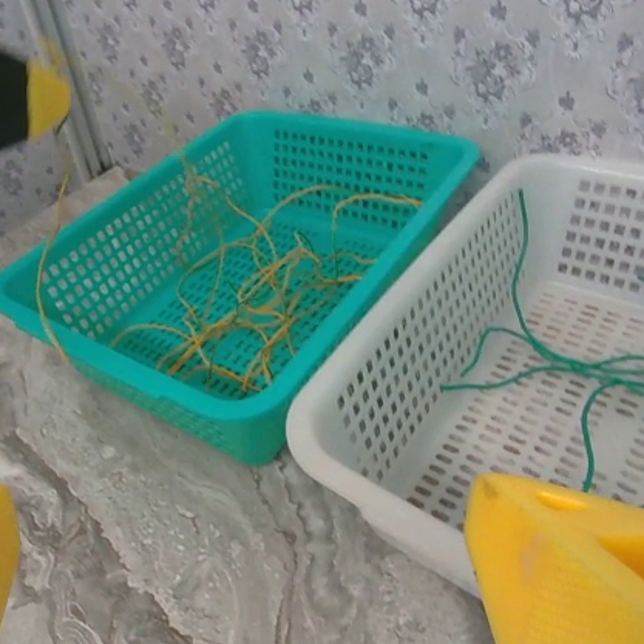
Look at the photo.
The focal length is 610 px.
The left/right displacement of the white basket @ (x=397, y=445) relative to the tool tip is 10.3 cm right.
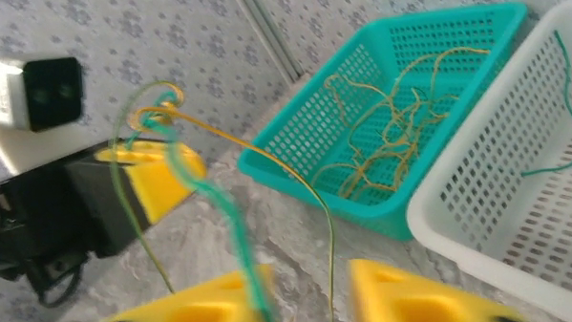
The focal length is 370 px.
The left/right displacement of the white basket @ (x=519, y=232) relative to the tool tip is 20.0 cm right.
